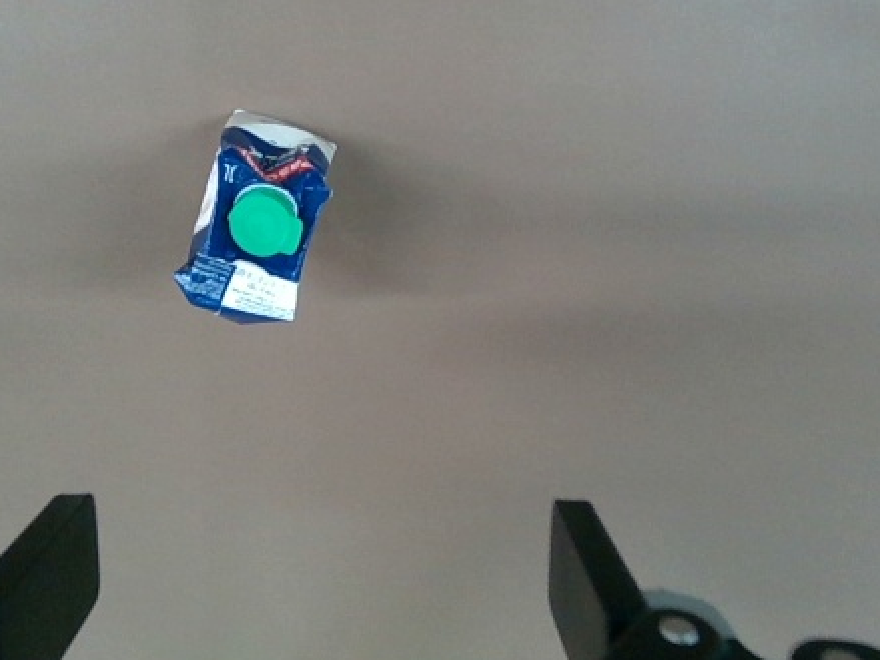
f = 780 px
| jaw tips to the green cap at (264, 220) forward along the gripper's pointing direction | 21 cm. |
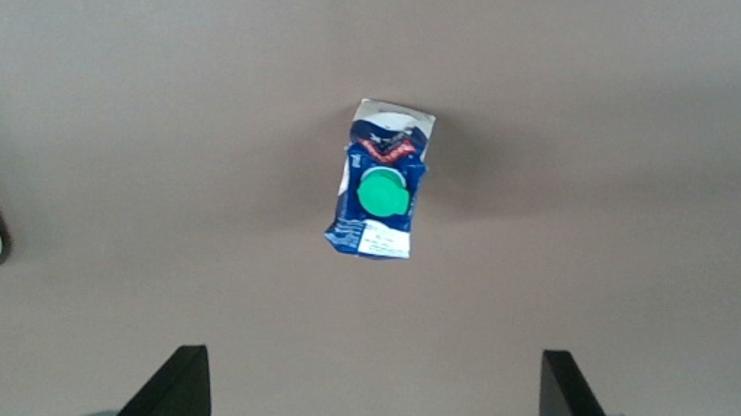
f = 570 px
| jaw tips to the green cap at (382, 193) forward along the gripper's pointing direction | 22 cm. |
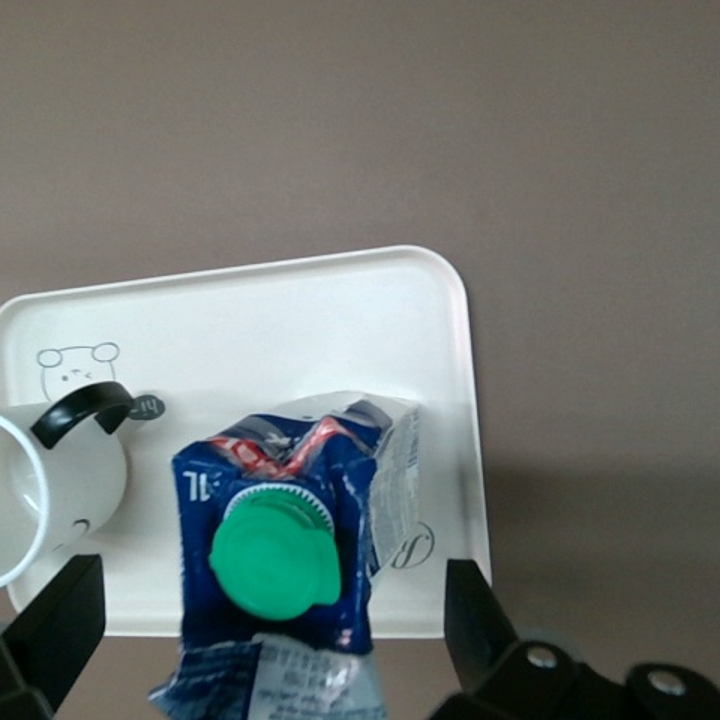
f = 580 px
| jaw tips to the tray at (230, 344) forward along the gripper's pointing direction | 20 cm. |
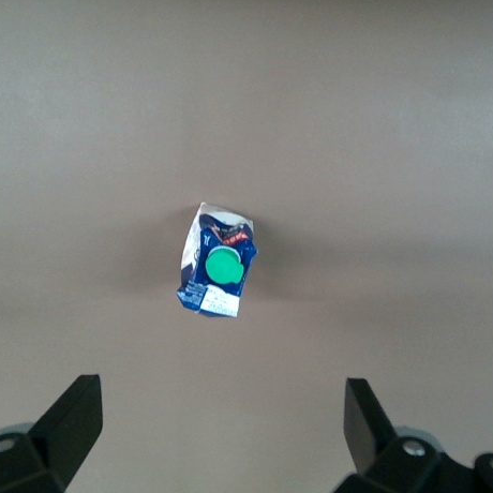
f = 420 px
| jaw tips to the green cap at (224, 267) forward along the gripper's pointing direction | 22 cm. |
